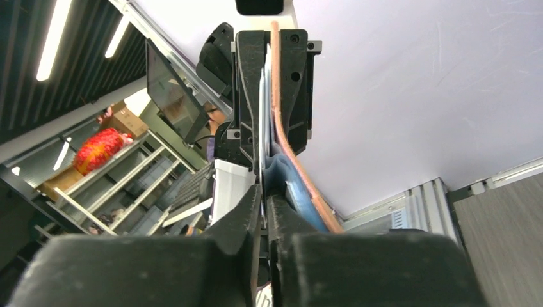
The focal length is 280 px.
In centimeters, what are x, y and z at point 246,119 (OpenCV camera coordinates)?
(-1.8, -3.2, 23.9)

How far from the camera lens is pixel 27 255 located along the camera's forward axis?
3.425m

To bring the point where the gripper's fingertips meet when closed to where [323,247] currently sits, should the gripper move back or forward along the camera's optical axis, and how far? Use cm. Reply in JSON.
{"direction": "back", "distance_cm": 11.6}

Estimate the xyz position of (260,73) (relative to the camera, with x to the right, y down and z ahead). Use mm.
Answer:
(-5, -63, 208)

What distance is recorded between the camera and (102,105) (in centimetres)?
415.7

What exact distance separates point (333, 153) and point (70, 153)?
4.126 metres

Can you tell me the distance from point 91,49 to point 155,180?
1.830 metres

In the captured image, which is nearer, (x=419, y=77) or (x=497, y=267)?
(x=497, y=267)

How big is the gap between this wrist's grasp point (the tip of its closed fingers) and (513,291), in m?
0.472

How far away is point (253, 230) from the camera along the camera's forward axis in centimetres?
8.6

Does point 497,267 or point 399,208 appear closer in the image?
point 497,267

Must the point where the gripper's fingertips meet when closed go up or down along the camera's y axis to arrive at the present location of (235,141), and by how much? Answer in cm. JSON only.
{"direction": "up", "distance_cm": 3.7}

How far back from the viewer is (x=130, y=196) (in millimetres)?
3746

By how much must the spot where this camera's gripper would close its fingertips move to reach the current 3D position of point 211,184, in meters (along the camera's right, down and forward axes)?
(-0.129, 0.046, 0.498)

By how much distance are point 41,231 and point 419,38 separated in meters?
4.602

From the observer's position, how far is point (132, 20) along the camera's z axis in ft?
2.171

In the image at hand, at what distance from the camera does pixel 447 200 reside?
2.026 feet

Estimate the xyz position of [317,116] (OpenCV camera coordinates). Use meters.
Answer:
(0.121, -0.099, 0.684)

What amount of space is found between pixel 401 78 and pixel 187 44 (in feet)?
1.636

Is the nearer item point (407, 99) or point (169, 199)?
point (407, 99)

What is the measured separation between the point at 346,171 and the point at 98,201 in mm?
3527

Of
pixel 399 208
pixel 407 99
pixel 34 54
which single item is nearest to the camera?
pixel 407 99

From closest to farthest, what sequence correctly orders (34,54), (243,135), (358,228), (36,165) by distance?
(243,135) → (358,228) → (34,54) → (36,165)

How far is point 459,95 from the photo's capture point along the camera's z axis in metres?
0.557

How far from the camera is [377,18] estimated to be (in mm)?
529

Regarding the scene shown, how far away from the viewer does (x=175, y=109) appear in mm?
711

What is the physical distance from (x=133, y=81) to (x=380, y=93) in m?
4.860
